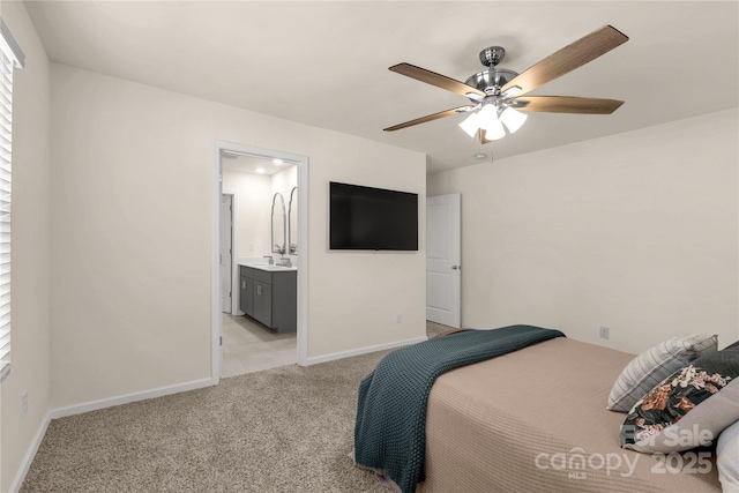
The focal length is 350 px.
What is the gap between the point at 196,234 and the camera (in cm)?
287

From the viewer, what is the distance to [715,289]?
3.02m

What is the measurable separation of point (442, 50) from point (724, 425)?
6.89 feet

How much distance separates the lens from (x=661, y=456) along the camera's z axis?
3.40ft

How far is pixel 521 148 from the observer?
4102mm

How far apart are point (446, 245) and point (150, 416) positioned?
4.01m

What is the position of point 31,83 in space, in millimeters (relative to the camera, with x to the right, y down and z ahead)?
(-1882, -907, 1930)

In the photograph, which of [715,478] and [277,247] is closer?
[715,478]

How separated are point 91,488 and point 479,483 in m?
1.86

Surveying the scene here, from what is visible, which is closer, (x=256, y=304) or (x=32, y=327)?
(x=32, y=327)

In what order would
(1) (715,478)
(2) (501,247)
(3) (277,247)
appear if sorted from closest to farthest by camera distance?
1. (1) (715,478)
2. (2) (501,247)
3. (3) (277,247)

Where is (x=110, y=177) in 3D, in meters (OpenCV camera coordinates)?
(-1.89, -0.51, 2.53)

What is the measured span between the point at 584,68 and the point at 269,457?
3108mm

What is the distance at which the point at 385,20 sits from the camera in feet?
6.07

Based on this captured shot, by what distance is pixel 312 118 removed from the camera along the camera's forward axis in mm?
3271

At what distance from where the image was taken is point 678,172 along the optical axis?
320cm

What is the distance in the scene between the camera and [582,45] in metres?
1.41

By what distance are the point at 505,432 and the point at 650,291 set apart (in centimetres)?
311

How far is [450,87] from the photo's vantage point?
1862 mm

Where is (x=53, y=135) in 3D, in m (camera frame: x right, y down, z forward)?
(-2.14, -0.75, 2.34)

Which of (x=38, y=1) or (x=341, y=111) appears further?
(x=341, y=111)

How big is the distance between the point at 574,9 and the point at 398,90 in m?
1.21

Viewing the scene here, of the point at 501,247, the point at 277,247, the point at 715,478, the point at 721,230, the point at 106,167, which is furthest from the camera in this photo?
the point at 277,247
